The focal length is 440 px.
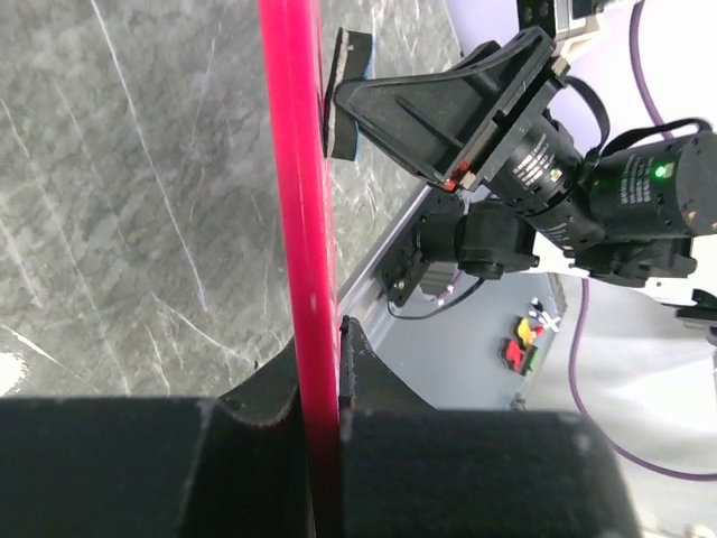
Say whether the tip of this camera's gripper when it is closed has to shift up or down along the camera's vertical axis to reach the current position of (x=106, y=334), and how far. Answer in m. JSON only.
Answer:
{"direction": "down", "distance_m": 0.029}

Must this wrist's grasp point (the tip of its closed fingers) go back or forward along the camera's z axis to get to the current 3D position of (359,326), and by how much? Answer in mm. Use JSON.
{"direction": "back", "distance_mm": 19}

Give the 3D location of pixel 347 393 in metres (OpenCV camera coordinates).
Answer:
(-0.002, 0.023, 0.082)

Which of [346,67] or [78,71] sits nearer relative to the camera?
[346,67]

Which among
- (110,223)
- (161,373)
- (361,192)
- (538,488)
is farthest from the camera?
(361,192)

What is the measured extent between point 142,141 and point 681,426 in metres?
1.51

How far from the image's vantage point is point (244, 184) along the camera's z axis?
0.39 m

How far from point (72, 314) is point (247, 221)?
15.6cm

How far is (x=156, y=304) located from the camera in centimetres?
34.5

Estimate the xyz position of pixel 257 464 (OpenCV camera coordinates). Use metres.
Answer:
(-0.011, 0.022, 0.049)

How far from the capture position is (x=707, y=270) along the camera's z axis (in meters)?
0.34

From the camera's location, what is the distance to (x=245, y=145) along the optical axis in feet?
1.27

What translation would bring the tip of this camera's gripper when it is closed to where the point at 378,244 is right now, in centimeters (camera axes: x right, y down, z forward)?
(3.1, -5.0, 38.0)

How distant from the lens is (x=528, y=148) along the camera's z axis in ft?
0.88

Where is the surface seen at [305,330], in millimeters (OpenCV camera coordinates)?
(-8, 9, 68)

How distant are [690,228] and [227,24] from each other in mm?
365

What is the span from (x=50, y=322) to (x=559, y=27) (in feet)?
1.25

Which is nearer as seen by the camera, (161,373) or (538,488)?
(538,488)

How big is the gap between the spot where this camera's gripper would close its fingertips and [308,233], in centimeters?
9.1

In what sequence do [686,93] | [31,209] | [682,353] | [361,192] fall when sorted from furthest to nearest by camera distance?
[682,353]
[686,93]
[361,192]
[31,209]

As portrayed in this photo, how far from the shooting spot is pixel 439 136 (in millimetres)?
256

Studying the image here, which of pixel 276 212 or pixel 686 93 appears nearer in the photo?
pixel 276 212

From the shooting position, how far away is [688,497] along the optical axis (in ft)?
4.93

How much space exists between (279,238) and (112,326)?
0.16 meters

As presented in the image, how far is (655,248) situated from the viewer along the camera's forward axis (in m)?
0.31

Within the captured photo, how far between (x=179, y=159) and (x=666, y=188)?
0.33m

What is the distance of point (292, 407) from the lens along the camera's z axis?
75 millimetres
